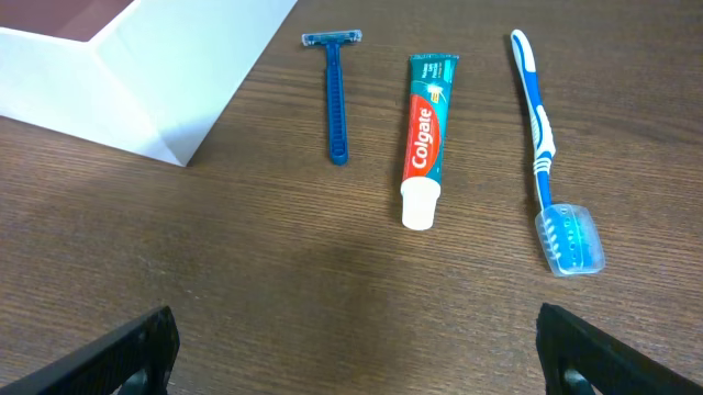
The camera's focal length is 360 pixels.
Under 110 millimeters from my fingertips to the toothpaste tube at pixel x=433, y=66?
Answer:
no
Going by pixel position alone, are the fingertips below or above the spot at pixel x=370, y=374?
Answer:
In the shot, the fingertips are above the spot at pixel x=370, y=374.
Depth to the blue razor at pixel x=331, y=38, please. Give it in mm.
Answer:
The depth of the blue razor at pixel x=331, y=38 is 280 millimeters.
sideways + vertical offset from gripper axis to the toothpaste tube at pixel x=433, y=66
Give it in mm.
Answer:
The in-plane displacement from the gripper axis to the toothpaste tube at pixel x=433, y=66 amounts to 59 millimeters to the right and 50 millimeters up.
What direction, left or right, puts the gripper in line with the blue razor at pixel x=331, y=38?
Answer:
Relative to the gripper, the blue razor at pixel x=331, y=38 is on the left.
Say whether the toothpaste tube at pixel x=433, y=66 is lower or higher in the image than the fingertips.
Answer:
In the image, the toothpaste tube at pixel x=433, y=66 appears higher than the fingertips.
